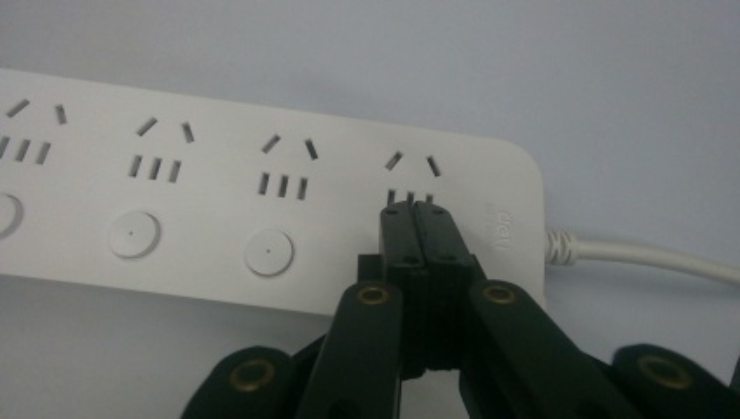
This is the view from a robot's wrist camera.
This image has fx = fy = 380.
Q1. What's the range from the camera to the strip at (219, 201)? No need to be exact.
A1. 12 centimeters.

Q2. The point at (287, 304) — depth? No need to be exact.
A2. The depth is 11 centimeters.

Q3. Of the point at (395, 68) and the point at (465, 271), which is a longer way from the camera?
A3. The point at (395, 68) is more distant.

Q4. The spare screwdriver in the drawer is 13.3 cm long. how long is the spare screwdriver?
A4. The spare screwdriver is 13.3 cm long.

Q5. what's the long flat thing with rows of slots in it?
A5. It's a power strip.

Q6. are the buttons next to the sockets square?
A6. No, they're round.

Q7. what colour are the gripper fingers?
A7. Black, with brass-coloured pivots.

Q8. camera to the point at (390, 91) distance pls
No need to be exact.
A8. The camera is 17 centimeters from the point at (390, 91).

